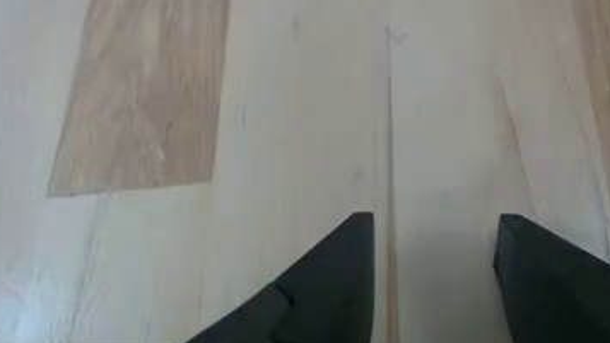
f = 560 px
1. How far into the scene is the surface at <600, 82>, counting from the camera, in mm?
That's 109 millimeters.
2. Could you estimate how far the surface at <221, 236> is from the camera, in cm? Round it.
Roughly 13 centimeters from the viewpoint.
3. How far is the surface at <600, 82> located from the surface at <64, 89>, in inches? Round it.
Roughly 5 inches in a straight line.
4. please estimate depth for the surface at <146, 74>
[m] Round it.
About 0.15 meters.
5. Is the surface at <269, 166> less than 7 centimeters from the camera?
No.
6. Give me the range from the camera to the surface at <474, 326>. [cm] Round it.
10 centimeters from the camera.
